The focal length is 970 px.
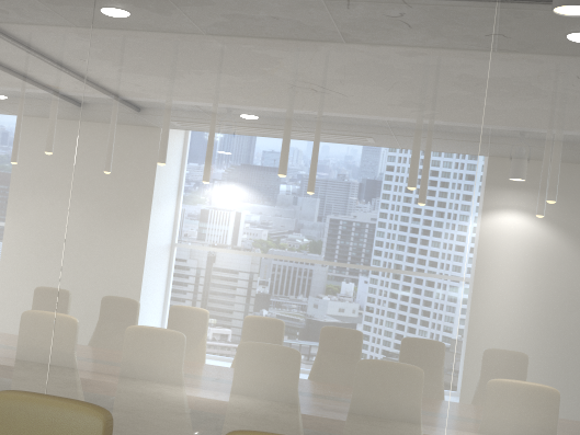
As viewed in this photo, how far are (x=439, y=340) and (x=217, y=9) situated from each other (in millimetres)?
1947

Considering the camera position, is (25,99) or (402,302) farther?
(25,99)

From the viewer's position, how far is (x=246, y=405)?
469cm

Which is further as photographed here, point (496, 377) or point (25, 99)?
point (25, 99)

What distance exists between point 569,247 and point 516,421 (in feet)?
2.69

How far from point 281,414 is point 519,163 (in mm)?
1614

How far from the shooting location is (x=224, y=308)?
15.6 ft

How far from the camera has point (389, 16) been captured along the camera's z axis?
4.71 metres

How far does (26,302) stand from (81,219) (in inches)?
20.7

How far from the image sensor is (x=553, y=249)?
14.7ft

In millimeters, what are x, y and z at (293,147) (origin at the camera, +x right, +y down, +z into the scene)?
(14, -340, 4750)

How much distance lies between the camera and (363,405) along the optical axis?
4.59m

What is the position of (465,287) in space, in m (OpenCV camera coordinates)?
(0.80, 0.32, 4.55)

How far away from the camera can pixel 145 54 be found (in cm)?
493

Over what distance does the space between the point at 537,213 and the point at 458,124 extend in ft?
1.78

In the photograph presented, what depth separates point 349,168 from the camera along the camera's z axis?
15.4ft

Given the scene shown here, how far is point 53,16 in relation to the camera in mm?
5042

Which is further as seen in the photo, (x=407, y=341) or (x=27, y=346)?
(x=27, y=346)

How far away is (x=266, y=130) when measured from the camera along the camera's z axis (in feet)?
15.7

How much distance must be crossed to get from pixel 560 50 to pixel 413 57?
2.15 feet

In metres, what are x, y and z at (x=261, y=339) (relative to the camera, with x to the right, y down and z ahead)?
(-0.14, 0.59, 4.70)
